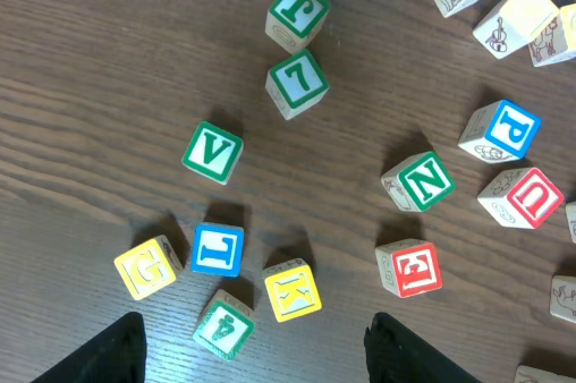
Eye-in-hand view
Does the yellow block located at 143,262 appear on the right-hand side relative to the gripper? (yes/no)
no
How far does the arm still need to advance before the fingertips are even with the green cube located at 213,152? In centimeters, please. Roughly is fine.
around 15 cm
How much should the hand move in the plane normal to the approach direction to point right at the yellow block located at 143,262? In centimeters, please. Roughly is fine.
left 7 cm, down 6 cm
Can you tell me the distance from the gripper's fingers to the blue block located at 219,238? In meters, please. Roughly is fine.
around 0.14 m
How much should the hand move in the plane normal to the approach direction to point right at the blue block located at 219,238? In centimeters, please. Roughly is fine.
left 2 cm, down 5 cm
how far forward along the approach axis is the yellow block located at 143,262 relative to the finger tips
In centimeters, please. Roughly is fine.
around 12 cm
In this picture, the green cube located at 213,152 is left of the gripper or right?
left
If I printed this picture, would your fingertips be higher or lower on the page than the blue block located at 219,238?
lower
